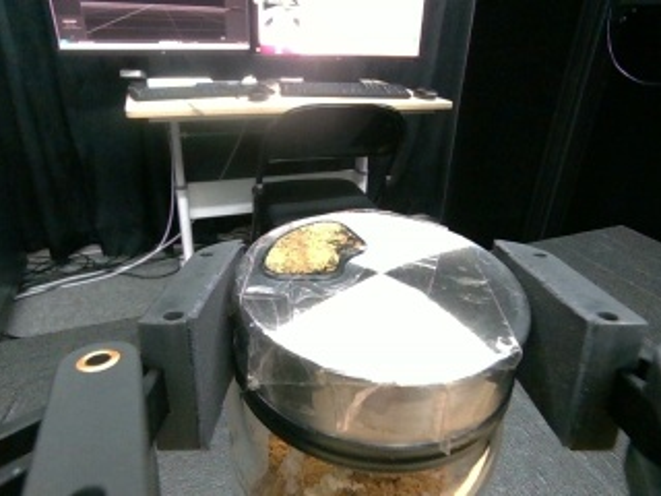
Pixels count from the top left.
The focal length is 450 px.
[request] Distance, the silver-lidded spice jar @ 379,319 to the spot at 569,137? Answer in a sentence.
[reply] In the real scene, the silver-lidded spice jar @ 379,319 and the spot at 569,137 are separated by 1333 millimeters, point to point.
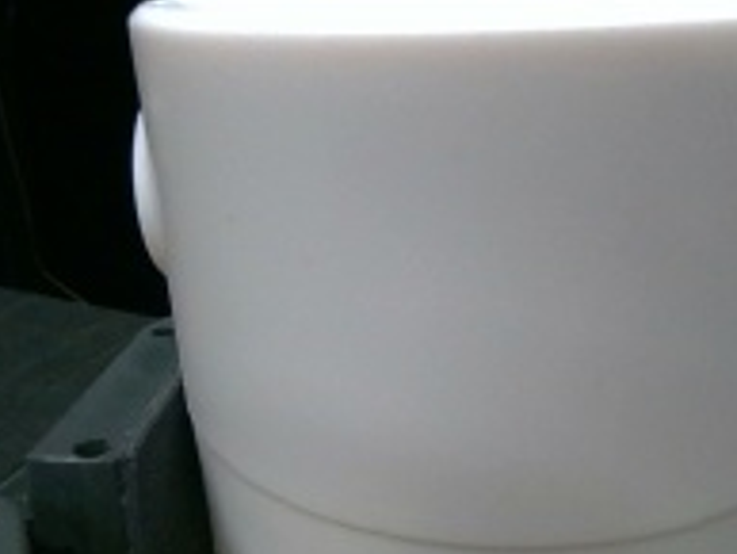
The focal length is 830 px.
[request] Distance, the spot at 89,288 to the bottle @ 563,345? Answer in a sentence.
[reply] In the real scene, the spot at 89,288 and the bottle @ 563,345 are separated by 1333 millimeters, point to point.
